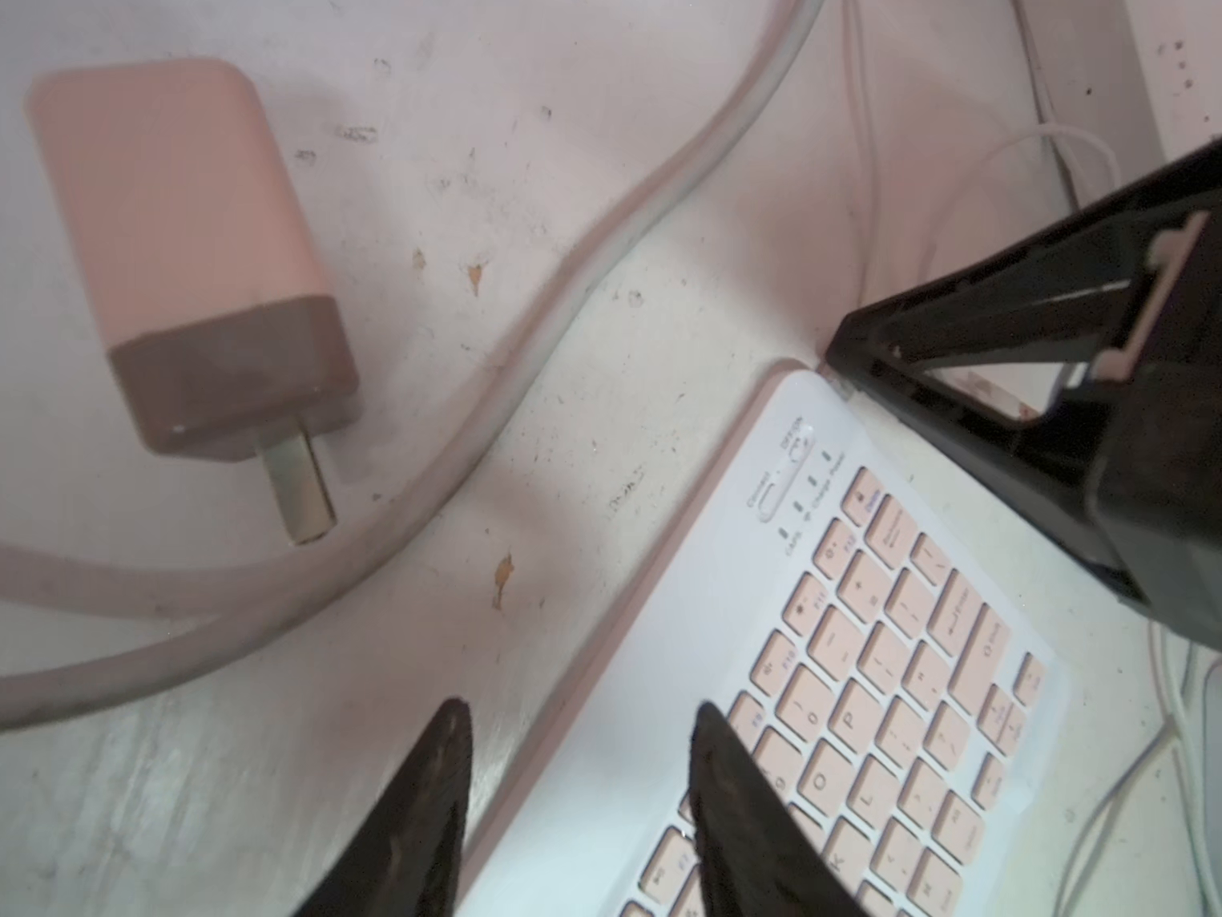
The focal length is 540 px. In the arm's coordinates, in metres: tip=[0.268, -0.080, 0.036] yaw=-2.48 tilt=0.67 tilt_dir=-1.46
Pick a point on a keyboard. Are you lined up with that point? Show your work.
Keyboard: pixel (813, 607)
Where the gripper would land if it went straight down: (530, 683)
Error right in the picture ~ 0.078 m
Error up in the picture ~ 0.009 m
Picture right, in the arm's axes = (cos(yaw), sin(yaw)) = (cos(-2.48), sin(-2.48)) = (-0.789, -0.614)
Picture up, in the arm's axes = (-sin(yaw), cos(yaw)) = (0.614, -0.789)
Move = error right * picture right + error up * picture up = 0.078 * (-0.789, -0.614) + 0.009 * (0.614, -0.789) = (-0.056, -0.055) m
Target = tip + move = (0.268, -0.080) + (-0.056, -0.055) = (0.212, -0.135) m
Distance to move = sqrt((-0.056)**2 + (-0.055)**2) = 0.078 m
Lined up (within 0.02 m)? 0.078 >= 0.02, so no
